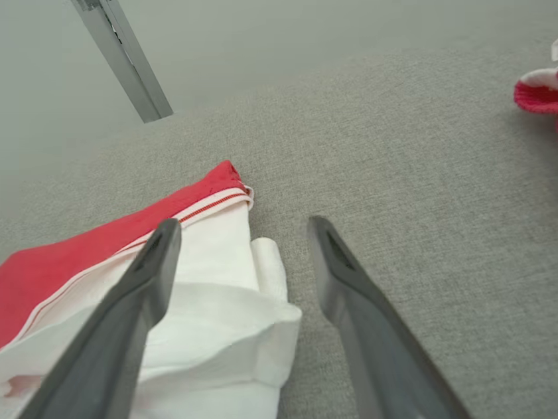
I need to know which of pixel (502, 289) and pixel (5, 191) is farther from the camera. Answer: pixel (5, 191)
the camera and pixel (91, 129) more than 61 inches apart? Answer: No.
Determine whether pixel (346, 399) is positioned at a distance of less than 7 inches from the camera. Answer: Yes.
Is pixel (541, 366) in front of pixel (170, 242), as seen from the camera? Answer: No.
